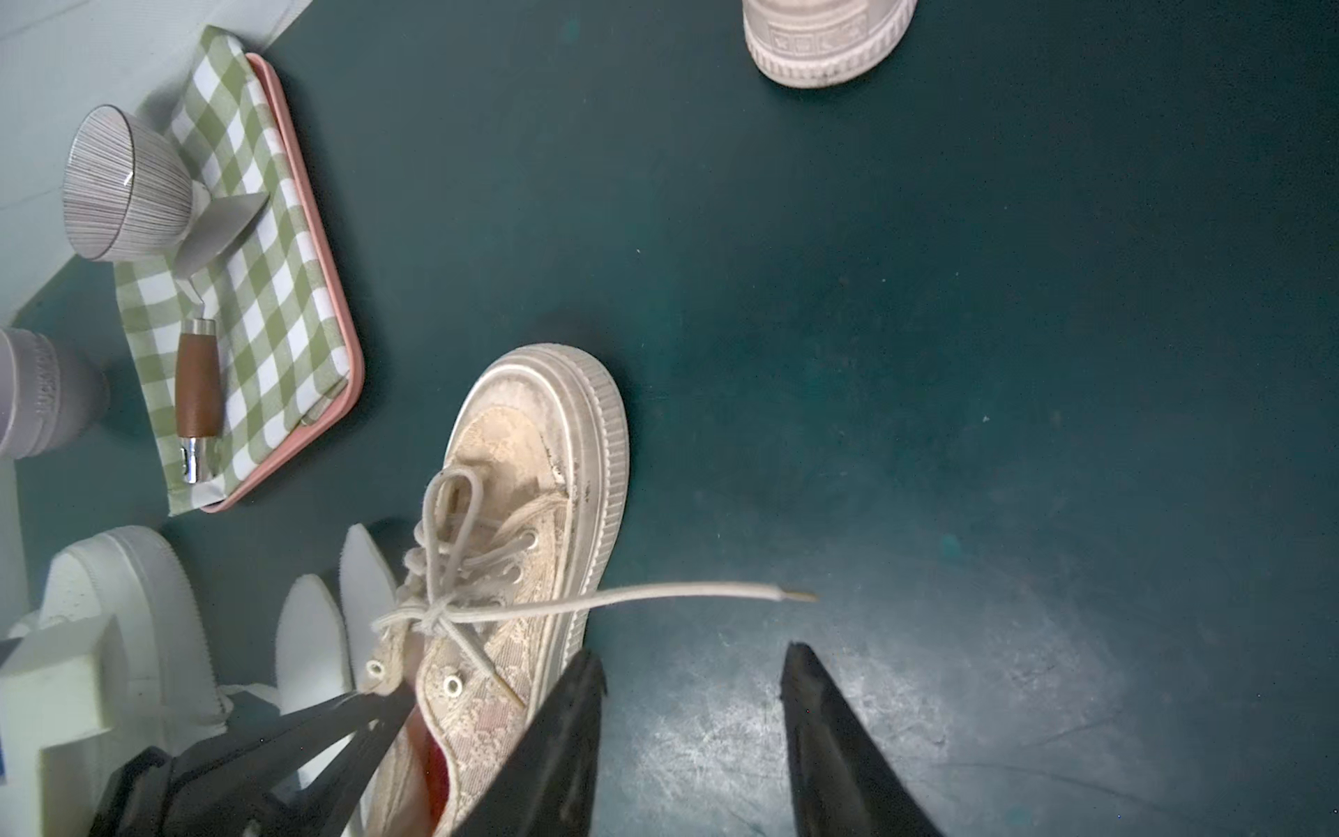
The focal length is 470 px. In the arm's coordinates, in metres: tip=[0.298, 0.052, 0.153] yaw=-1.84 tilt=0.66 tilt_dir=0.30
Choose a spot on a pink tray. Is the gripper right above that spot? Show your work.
Pink tray: pixel (353, 364)
Going straight down, the gripper lands at: (794, 547)
Offset right in the picture: about -0.302 m
Offset up in the picture: about 0.099 m
Picture right, in the arm's axes = (cos(yaw), sin(yaw)) = (cos(-1.84), sin(-1.84)) = (-0.266, -0.964)
Picture up, in the arm's axes = (-sin(yaw), cos(yaw)) = (0.964, -0.266)
Move = offset right * picture right + offset up * picture up = -0.302 * (-0.266, -0.964) + 0.099 * (0.964, -0.266) = (0.176, 0.265) m
Goal = tip + move = (0.298, 0.052) + (0.176, 0.265) = (0.474, 0.317) m
Distance to move = sqrt(0.176^2 + 0.265^2) = 0.318 m
Lined up (within 0.02 m)? 0.318 >= 0.02, so no
